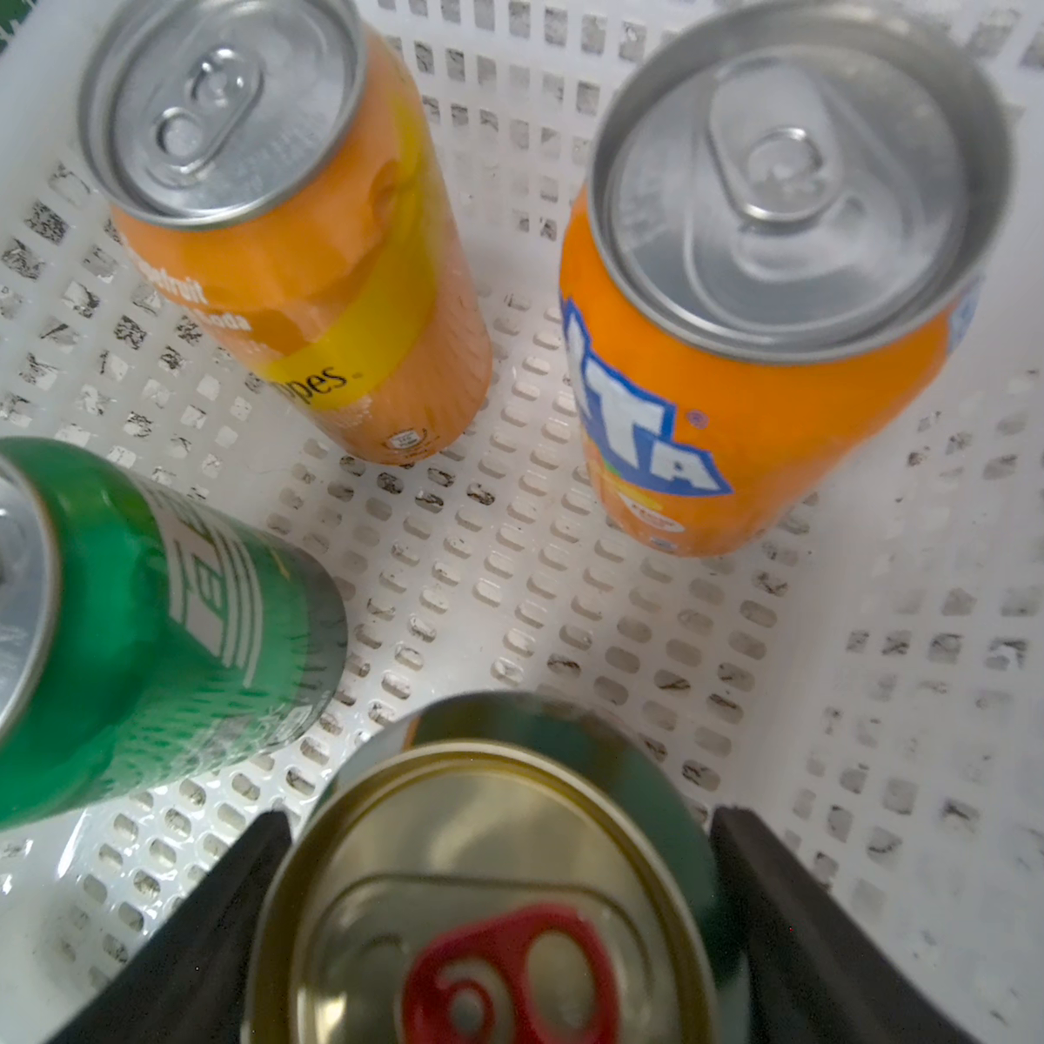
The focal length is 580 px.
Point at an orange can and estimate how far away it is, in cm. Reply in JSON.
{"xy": [250, 110], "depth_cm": 9.6}
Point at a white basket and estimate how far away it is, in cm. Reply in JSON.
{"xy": [981, 676], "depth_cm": 12.3}
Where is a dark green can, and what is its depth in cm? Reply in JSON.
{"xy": [18, 639], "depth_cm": 8.6}
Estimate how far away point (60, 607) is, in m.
0.09
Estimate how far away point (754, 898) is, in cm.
8.1
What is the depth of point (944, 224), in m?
0.07
